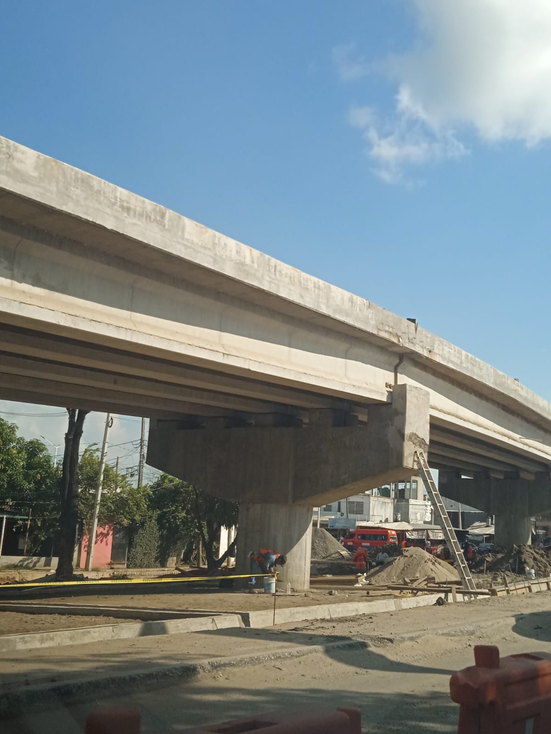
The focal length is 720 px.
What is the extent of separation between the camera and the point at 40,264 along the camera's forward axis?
10867 mm

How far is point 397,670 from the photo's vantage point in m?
9.07

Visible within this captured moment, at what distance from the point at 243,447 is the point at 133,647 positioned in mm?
12206

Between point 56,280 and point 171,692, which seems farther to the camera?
point 56,280

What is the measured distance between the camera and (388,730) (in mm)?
6211

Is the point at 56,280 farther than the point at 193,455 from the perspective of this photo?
No

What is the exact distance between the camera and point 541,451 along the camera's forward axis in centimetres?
3075

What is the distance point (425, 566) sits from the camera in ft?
84.0

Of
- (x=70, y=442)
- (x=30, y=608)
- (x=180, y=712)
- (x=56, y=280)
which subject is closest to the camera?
(x=180, y=712)

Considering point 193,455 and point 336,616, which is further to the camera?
point 193,455

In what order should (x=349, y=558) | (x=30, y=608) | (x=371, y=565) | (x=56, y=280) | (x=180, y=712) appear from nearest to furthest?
(x=180, y=712), (x=56, y=280), (x=30, y=608), (x=371, y=565), (x=349, y=558)

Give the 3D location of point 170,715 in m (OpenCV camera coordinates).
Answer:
(-0.94, 3.12, 6.47)

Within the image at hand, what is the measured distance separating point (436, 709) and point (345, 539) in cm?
4222

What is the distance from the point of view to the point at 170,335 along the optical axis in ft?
42.2

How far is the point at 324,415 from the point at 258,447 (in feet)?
7.20

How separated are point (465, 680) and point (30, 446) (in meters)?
43.8

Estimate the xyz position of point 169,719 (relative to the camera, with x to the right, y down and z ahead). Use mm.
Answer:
(-934, 3097, 6359)

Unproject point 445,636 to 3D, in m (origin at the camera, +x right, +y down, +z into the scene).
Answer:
(2.70, 4.30, 11.53)

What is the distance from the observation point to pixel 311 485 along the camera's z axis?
65.0 feet

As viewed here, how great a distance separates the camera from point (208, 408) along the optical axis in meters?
22.0

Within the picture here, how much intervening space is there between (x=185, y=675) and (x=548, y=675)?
3.82 metres

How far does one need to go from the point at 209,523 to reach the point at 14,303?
2739 centimetres

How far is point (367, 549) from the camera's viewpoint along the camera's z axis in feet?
148
